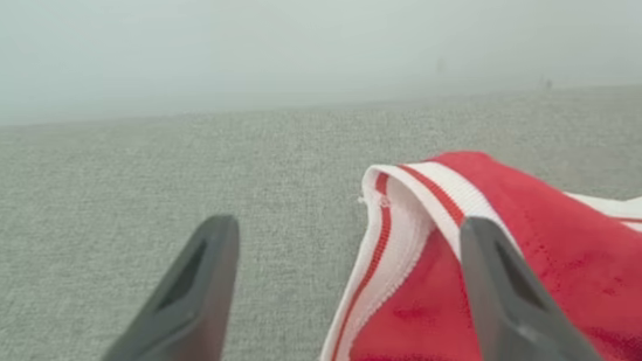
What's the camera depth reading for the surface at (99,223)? About 20.4 cm.
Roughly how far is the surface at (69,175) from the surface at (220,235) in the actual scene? About 15.6 cm apart.
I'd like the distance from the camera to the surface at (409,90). Depth: 46.6 cm.
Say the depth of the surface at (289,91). Its depth is about 46.4 cm.
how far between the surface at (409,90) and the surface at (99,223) 31.6 cm or so.
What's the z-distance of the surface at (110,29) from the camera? Approximately 42.9 cm.
